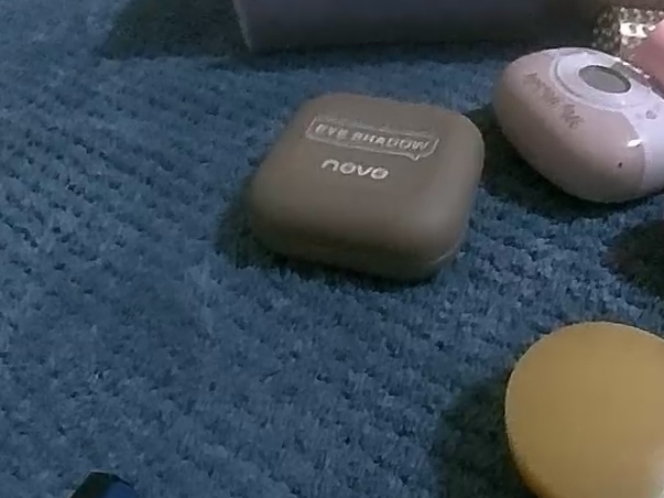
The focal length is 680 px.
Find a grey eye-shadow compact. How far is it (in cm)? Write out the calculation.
Position in the image: (370, 185)
Edge pixels: (263, 160), (472, 205)
Span in pixels = √((472 - 263)² + (205 - 160)²) = 214 px
Physical span ≈ 4.8 cm
Depth = focal length × physical span / span in pixels = 680 × 4.8 / 214 = 15.3 cm
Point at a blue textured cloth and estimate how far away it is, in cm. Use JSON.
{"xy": [3, 280], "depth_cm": 14.6}
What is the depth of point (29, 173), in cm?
17.3
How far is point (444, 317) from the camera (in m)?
0.141
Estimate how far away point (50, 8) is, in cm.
25.1
